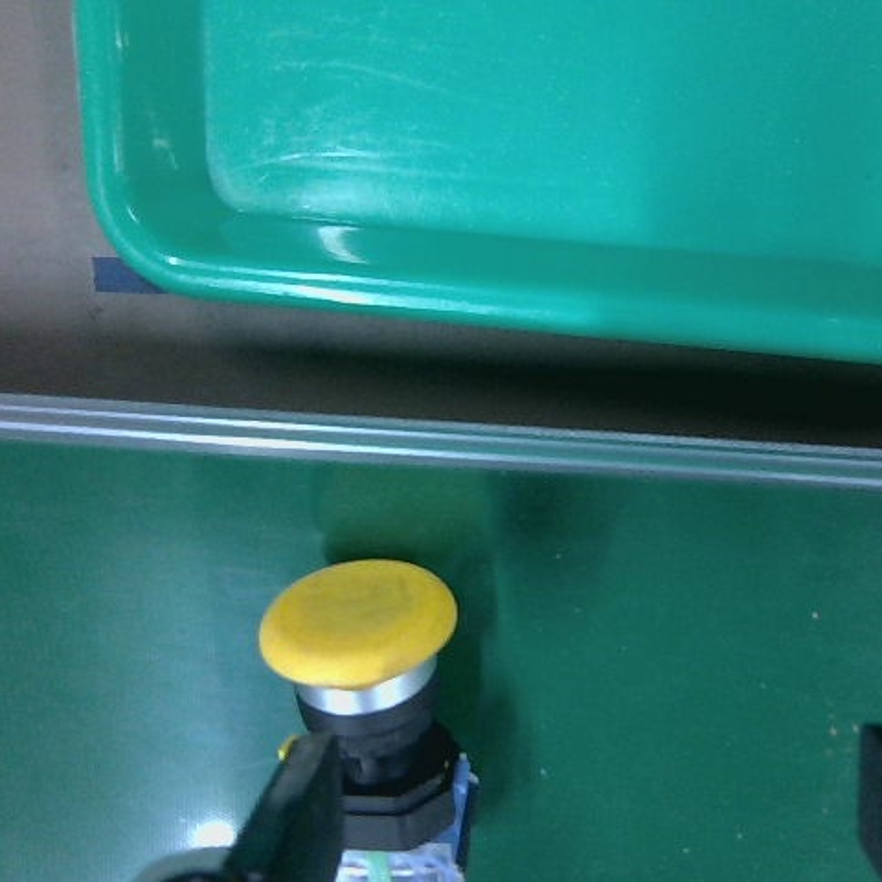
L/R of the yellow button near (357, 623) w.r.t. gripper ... left
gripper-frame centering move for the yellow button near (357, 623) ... 1.8 inches left / 0.8 inches up
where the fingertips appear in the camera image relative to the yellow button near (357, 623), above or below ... below
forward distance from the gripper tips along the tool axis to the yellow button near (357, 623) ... 0.5 inches
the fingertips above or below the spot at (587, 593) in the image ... below
